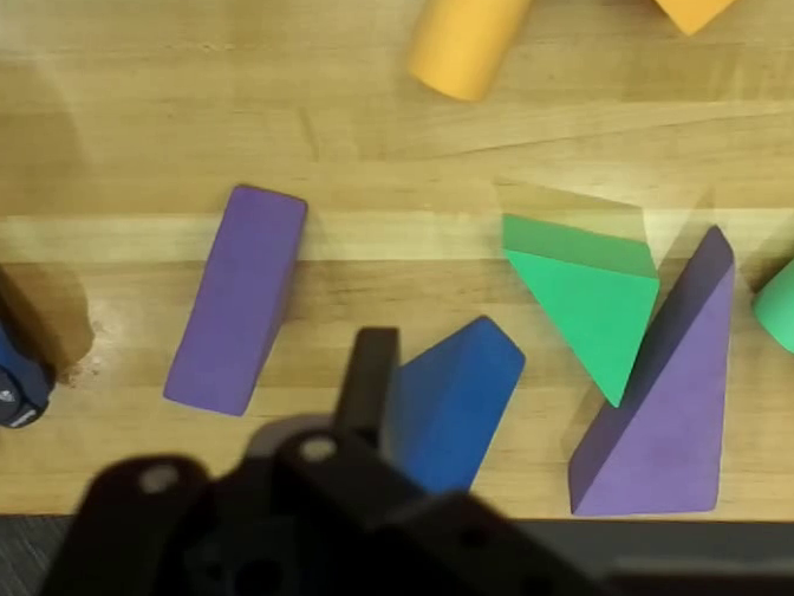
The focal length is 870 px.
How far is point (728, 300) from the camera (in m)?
0.39
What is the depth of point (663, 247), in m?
0.42
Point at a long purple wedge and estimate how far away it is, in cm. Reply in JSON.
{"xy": [670, 423], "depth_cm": 42.3}
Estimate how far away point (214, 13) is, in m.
0.38
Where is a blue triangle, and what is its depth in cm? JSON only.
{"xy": [467, 392], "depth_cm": 41.6}
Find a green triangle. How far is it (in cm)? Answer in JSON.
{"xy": [592, 299], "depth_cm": 39.5}
